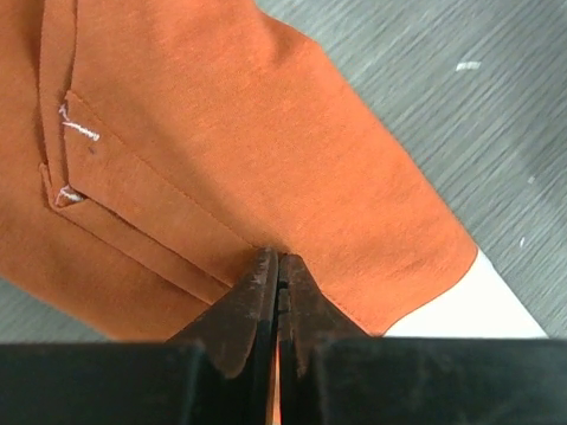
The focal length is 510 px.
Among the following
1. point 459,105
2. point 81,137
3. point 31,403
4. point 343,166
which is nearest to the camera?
point 31,403

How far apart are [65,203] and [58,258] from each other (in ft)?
0.05

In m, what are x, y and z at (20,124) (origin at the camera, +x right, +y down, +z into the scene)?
(-0.062, -0.021, 0.120)

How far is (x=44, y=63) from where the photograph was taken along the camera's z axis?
11.9cm

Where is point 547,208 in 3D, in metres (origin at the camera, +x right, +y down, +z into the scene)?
(0.100, -0.001, 0.194)

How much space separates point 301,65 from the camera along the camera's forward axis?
0.14 meters

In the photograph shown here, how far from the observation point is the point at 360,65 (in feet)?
0.51

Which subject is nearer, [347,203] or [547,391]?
[547,391]

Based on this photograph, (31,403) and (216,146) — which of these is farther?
(216,146)

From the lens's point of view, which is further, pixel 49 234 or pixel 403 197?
pixel 403 197

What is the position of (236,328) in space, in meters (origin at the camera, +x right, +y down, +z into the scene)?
(-0.008, 0.020, 0.088)

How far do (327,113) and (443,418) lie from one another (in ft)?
0.40

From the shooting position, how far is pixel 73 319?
137mm

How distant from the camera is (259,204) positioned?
0.458 ft

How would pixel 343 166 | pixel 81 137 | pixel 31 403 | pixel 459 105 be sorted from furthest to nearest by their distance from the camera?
pixel 459 105 > pixel 343 166 > pixel 81 137 > pixel 31 403

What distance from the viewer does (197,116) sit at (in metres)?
0.13

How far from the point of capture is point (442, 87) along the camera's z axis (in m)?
0.17

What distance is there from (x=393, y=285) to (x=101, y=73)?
0.347 ft

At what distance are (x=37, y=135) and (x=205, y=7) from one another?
5.2 cm

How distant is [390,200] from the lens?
15.6cm

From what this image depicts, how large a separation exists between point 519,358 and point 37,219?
0.12 metres

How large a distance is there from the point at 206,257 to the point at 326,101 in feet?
0.18

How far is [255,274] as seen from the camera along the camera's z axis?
0.12 meters
